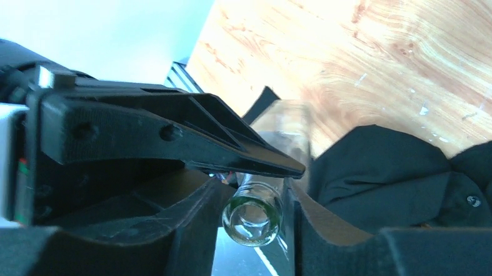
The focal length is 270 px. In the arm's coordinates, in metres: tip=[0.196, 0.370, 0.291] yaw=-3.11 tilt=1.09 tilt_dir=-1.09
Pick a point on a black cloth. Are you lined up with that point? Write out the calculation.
Black cloth: at (389, 183)
Spot straight below the gripper: (378, 172)
Gap right in the picture ≈ 0.011 m
Gap up in the picture ≈ -0.012 m
Picture right, in the arm's axes = (cos(yaw), sin(yaw)) = (cos(-3.11), sin(-3.11)) = (-1.000, -0.032)
Picture up, in the arm's axes = (-sin(yaw), cos(yaw)) = (0.032, -1.000)
Move = gap right × picture right + gap up × picture up = 0.011 × (-1.000, -0.032) + (-0.012) × (0.032, -1.000) = (-0.011, 0.012) m
Target = tip + move = (0.196, 0.370) + (-0.011, 0.012) = (0.185, 0.382) m
Distance to move = √((-0.011)² + 0.012²) = 0.016 m
Lined up (within 0.02 m)? 0.016 < 0.02, so yes
